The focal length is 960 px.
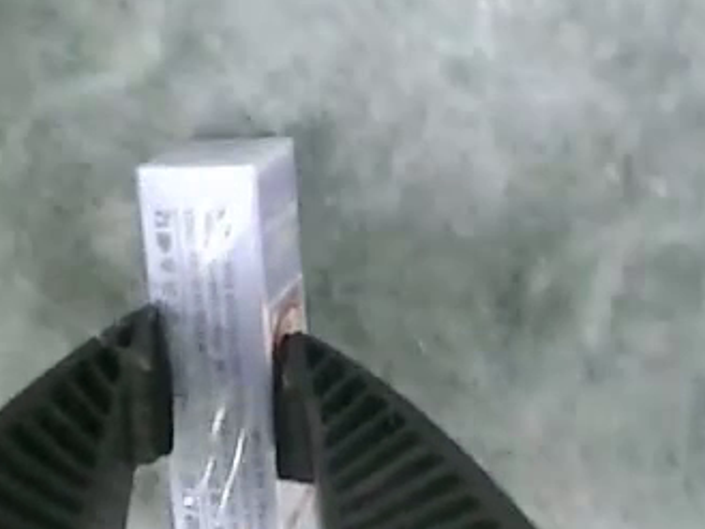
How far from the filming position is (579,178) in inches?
5.29

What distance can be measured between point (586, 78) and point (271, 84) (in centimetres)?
4.2

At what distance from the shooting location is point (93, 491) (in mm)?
102

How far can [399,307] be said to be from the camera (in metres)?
0.137

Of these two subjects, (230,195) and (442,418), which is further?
(442,418)

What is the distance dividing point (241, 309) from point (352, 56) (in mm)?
37

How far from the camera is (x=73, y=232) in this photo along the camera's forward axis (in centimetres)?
12.9

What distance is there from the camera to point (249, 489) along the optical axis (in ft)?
0.408

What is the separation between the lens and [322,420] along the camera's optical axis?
11.3 centimetres

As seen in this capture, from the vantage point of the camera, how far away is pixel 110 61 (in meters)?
0.123

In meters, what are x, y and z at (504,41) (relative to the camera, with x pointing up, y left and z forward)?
(0.030, -0.020, 0.128)

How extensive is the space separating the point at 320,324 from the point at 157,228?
0.100ft

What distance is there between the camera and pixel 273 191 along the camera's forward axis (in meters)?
0.120

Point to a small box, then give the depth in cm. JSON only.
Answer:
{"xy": [213, 217], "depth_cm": 11.3}

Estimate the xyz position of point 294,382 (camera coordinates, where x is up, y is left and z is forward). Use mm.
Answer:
(-14, 7, 116)
